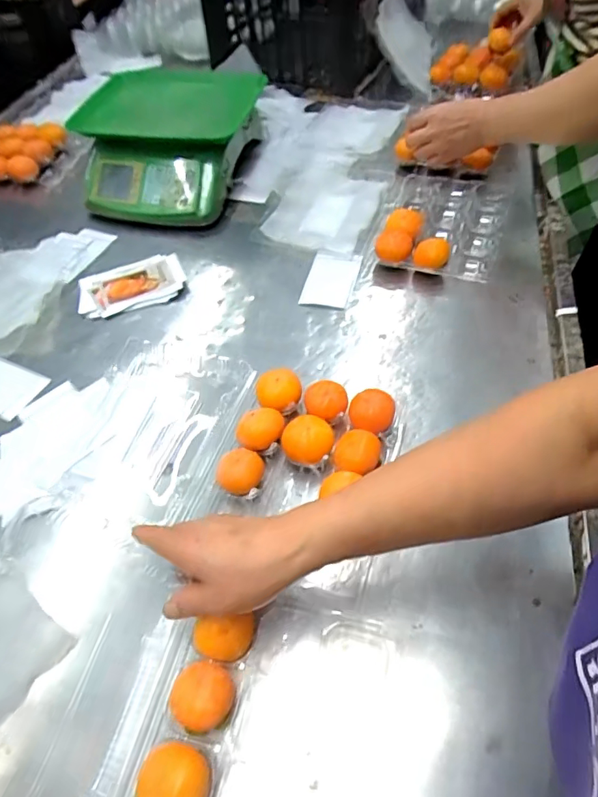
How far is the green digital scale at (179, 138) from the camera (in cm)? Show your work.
Endpoints: (66, 128), (261, 128)
True size ≈ 33.1 cm
Apparent size = 261 - 66 = 195 px
Focal length ≈ 500 px
Depth = focal length * true size / apparent size = 500 * 33.1 / 195 = 84.9 cm
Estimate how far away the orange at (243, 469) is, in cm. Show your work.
Endpoints: (215, 472), (264, 472)
True size ≈ 4.8 cm
Apparent size = 264 - 215 = 49 px
Depth = focal length * true size / apparent size = 500 * 4.8 / 49 = 49.0 cm
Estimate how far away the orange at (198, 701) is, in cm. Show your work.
Endpoints: (201, 659), (201, 734)
True size ≈ 5.7 cm
Apparent size = 734 - 659 = 75 px
Depth = focal length * true size / apparent size = 500 * 5.7 / 75 = 38.0 cm
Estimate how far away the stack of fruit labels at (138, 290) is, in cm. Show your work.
Endpoints: (78, 305), (184, 273)
True size ≈ 16.0 cm
Apparent size = sqrt((184 - 78)^2 + (305 - 273)^2) = 111 px
Depth = focal length * true size / apparent size = 500 * 16.0 / 111 = 72.1 cm
